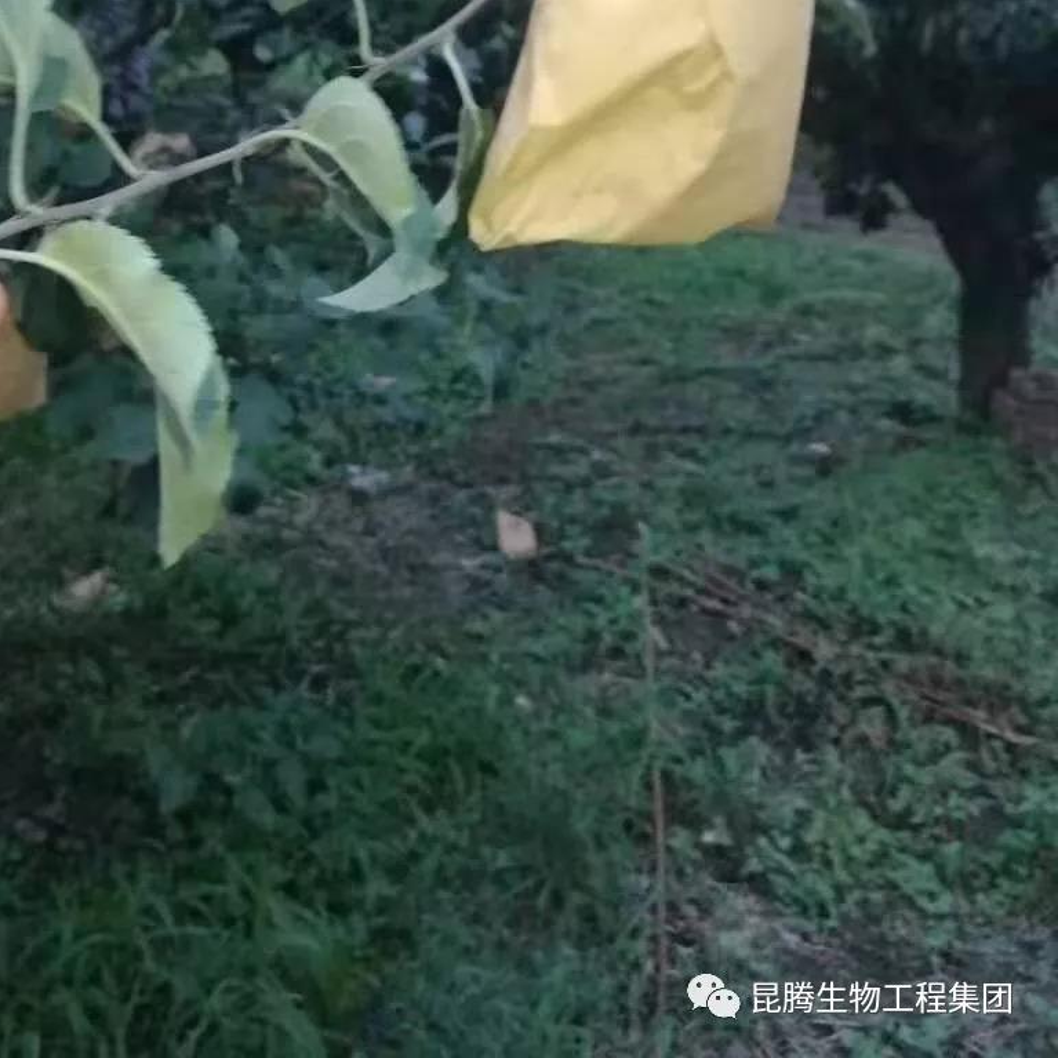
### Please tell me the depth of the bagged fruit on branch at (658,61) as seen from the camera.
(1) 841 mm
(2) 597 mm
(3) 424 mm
(1)

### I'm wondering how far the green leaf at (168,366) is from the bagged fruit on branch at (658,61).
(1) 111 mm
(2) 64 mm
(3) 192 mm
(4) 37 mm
(3)

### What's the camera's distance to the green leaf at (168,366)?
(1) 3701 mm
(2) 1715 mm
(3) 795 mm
(3)

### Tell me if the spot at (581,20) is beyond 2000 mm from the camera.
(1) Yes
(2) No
(2)

